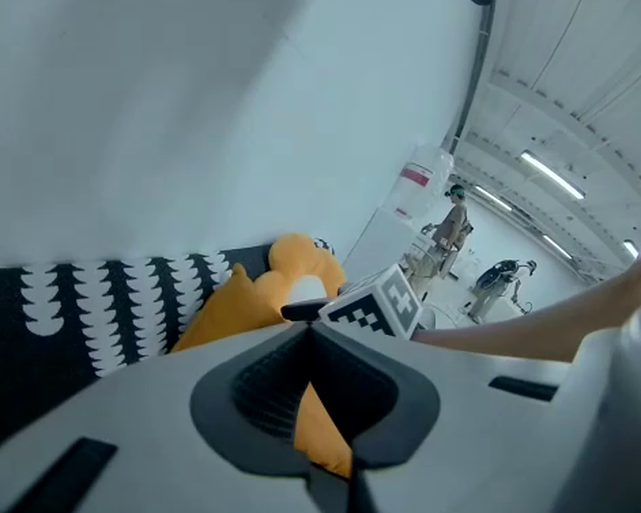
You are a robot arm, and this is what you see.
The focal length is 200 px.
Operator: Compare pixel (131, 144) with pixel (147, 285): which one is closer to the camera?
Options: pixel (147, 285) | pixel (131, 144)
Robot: pixel (131, 144)
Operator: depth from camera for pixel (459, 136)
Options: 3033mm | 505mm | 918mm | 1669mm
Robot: 3033mm
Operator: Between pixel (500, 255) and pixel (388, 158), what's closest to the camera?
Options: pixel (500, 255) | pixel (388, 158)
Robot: pixel (388, 158)
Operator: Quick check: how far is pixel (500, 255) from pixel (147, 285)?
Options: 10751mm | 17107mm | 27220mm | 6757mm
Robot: 6757mm
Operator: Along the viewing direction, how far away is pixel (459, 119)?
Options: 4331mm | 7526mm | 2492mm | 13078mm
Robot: 2492mm
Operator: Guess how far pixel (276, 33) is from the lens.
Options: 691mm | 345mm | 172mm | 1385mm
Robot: 172mm
